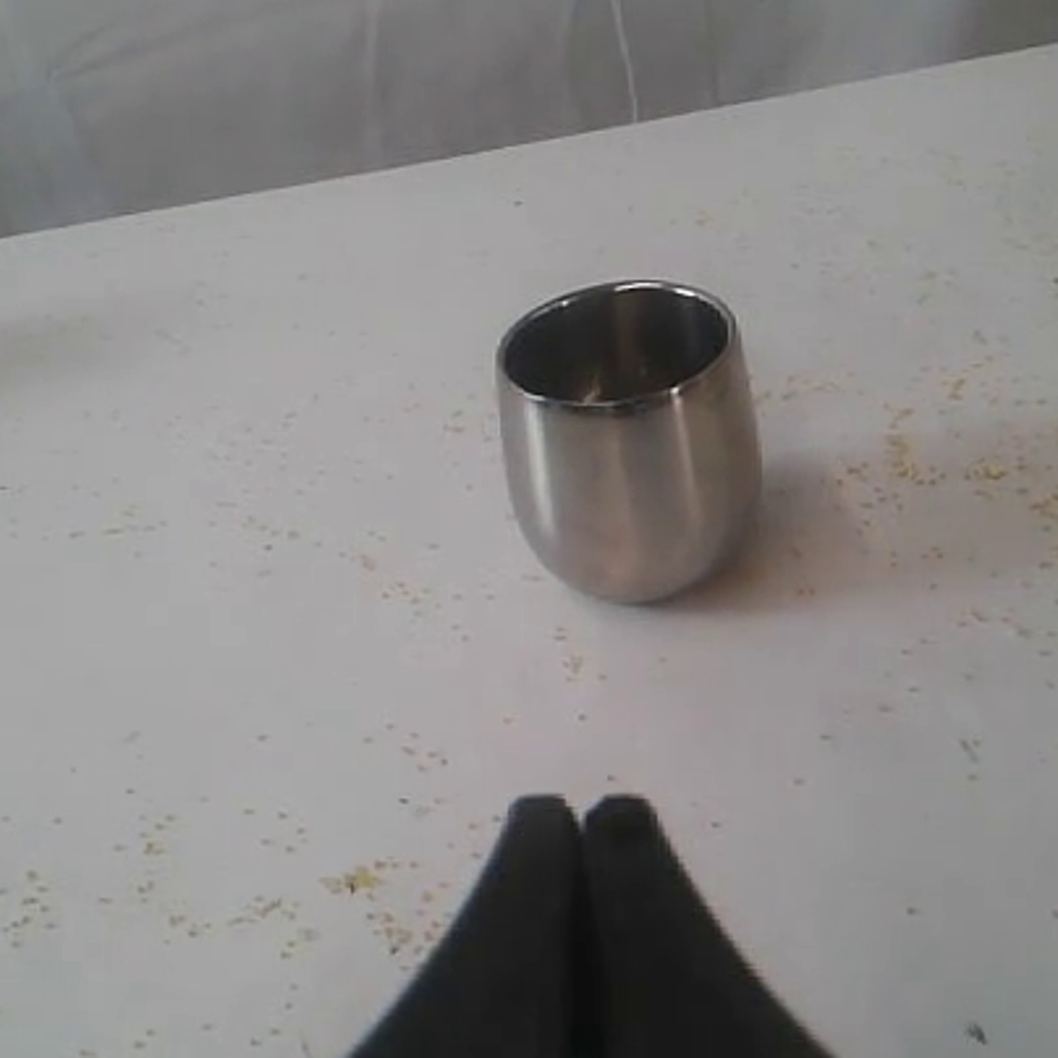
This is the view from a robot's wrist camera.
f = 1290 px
Prompt: Distance of the cup from the lens?
Response: 329 millimeters

Prompt: Let's figure out how wide the cup is.
Response: 69 millimeters

